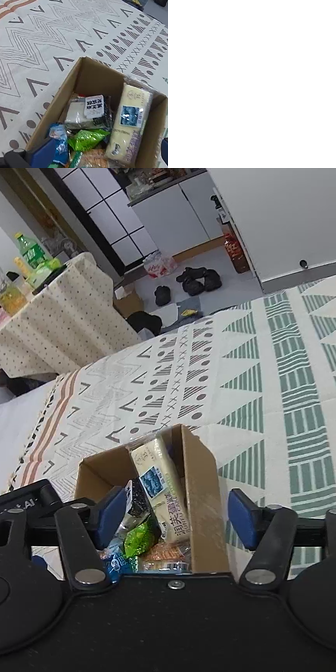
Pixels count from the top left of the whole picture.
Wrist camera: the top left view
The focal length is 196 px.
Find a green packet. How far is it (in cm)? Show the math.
Position in the image: (88, 138)
Opposite edges: (70, 147), (105, 130)
Size in the image = √((105 - 70)² + (147 - 130)²) = 39 px
Actual size ≈ 5.8 cm
Distance = focal length × actual size / size in the image = 196 × 5.8 / 39 = 29.1 cm
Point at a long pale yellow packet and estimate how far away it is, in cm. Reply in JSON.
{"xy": [127, 120], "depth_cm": 27.9}
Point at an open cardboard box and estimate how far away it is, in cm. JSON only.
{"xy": [159, 126], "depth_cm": 28.0}
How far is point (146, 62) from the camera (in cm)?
49.7
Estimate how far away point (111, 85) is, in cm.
31.9
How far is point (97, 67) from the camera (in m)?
0.30
